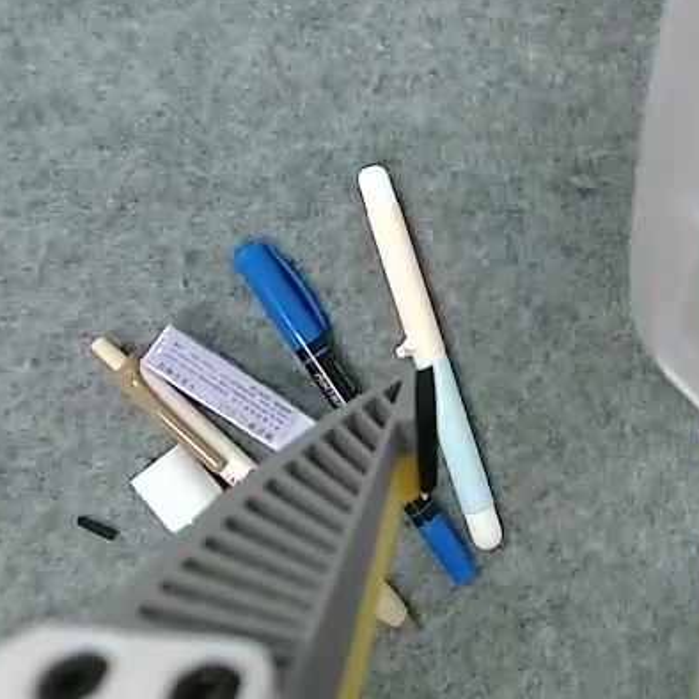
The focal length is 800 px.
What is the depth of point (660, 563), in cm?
30.4
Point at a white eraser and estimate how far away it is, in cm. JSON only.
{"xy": [176, 486], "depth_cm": 25.6}
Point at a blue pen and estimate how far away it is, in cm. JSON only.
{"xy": [274, 281], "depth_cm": 27.2}
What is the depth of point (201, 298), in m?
0.276
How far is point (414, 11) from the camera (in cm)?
30.3
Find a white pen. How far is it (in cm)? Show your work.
Location: (424, 345)
Edges: (363, 170), (484, 548)
Span in pixels = sqrt((484 - 363)**2 + (548 - 170)**2) = 397 px
Real span ~ 14.0 cm
Distance = focal length * real span / span in pixels = 800 * 14.0 / 397 = 28.2 cm
